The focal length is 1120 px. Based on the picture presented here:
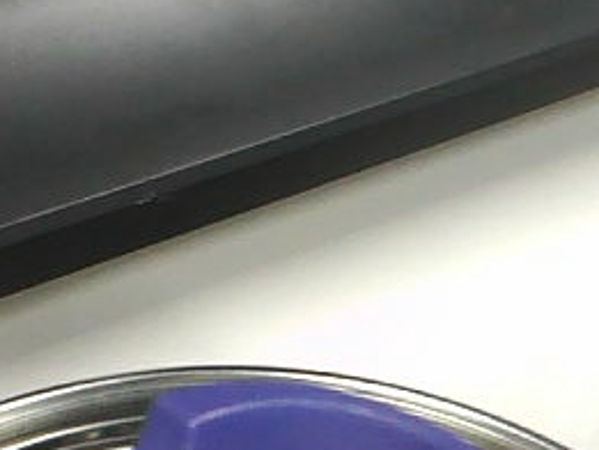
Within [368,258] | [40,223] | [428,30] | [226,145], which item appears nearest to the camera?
[40,223]

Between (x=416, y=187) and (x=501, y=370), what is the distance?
3.94 inches

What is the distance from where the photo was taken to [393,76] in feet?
1.25

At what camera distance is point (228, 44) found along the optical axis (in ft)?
1.19

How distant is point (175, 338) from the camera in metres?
0.43

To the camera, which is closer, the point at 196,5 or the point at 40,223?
the point at 40,223

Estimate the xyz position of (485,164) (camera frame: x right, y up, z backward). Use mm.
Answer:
(79, 26, -484)

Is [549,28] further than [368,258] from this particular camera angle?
No

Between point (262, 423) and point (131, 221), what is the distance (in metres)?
0.25

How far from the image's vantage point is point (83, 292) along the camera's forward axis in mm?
411

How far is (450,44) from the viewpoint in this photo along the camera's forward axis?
393 mm

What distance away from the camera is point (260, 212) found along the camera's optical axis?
439 mm

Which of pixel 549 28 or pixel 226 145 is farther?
pixel 549 28

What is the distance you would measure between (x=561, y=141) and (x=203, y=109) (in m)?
0.20

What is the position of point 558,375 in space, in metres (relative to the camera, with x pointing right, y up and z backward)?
(0.120, -0.070, -0.526)

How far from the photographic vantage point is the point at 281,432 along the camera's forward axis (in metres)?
0.10

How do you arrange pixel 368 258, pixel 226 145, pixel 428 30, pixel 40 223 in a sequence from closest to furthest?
pixel 40 223
pixel 226 145
pixel 428 30
pixel 368 258

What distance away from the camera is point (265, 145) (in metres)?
0.36

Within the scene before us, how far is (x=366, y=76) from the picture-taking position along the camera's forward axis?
379 millimetres

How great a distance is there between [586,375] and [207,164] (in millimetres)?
262

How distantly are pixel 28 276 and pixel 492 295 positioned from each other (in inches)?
9.21

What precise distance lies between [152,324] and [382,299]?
0.334ft

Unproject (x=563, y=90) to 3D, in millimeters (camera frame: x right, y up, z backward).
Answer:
(97, 49, -419)
